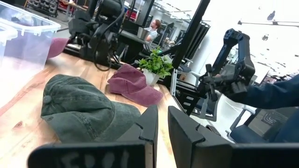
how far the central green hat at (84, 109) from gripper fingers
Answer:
Approx. 26.0 cm.
